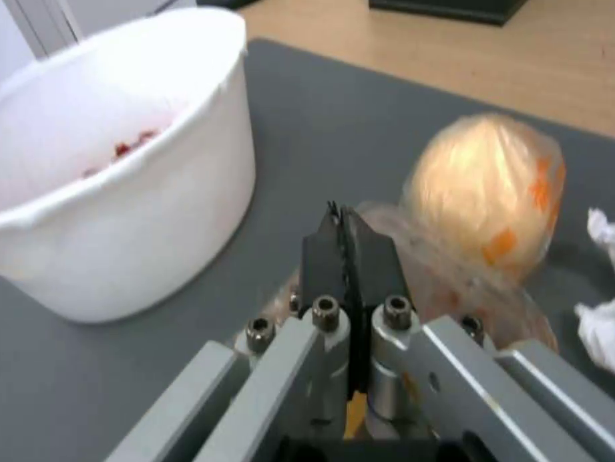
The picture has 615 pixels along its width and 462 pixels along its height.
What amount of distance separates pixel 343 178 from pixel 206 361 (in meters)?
0.208

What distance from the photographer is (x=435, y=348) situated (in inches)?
2.91

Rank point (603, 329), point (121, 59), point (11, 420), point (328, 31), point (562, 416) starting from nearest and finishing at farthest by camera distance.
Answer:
point (562, 416), point (603, 329), point (11, 420), point (121, 59), point (328, 31)

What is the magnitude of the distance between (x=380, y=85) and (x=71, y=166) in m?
0.313

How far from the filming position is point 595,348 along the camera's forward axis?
0.145 meters

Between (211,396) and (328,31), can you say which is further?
(328,31)

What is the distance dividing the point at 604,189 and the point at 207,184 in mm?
259

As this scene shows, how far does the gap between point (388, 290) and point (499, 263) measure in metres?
0.102

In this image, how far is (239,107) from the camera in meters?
0.235

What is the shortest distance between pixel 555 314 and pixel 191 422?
0.185m

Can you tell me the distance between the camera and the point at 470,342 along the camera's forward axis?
74mm

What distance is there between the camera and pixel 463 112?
0.286 meters

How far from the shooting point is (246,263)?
0.236m

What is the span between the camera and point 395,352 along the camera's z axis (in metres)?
0.088

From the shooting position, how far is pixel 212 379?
0.229 ft

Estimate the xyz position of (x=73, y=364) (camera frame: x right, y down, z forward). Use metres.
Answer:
(-0.154, 0.065, 0.217)

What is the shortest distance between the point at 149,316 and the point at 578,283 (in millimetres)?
262

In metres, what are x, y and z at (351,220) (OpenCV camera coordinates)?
(0.017, -0.003, 0.129)

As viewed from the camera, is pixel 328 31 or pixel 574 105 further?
pixel 328 31

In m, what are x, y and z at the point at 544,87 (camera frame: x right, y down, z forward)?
(0.214, -0.097, 0.289)

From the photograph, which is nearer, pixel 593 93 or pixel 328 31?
pixel 593 93

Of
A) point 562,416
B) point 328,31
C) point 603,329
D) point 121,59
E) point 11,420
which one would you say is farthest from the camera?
point 328,31

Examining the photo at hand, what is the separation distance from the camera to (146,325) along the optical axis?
0.222 meters
